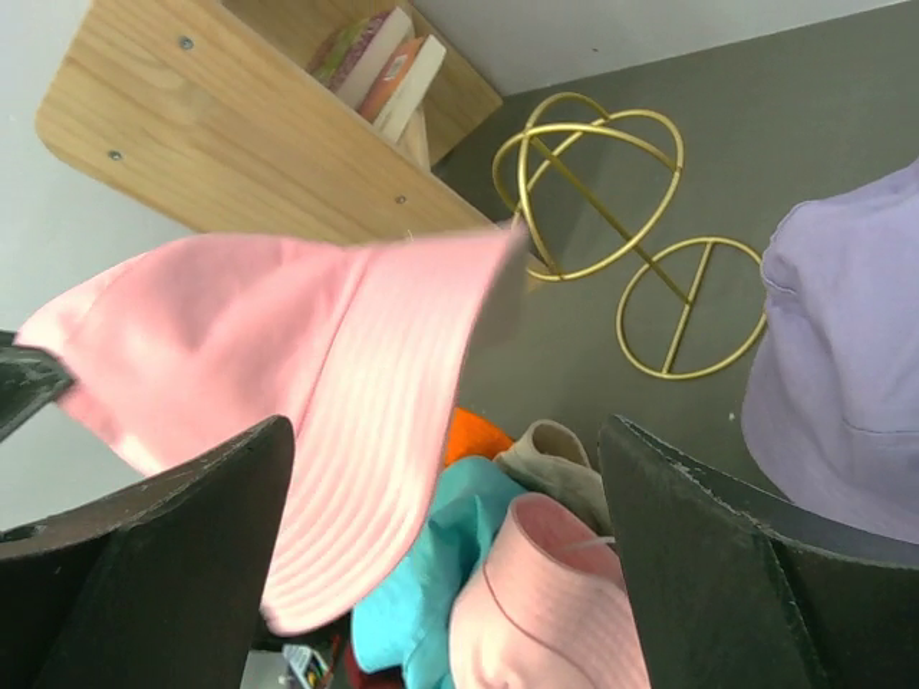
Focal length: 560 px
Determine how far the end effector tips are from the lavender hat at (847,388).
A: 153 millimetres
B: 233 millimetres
A
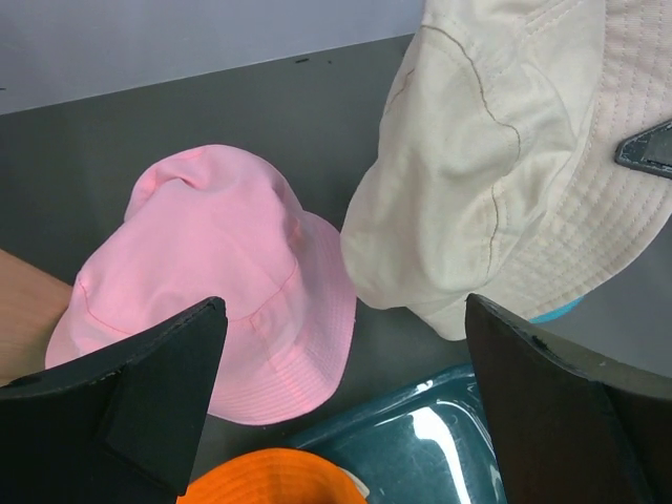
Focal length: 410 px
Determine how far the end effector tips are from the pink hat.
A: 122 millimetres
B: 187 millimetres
A
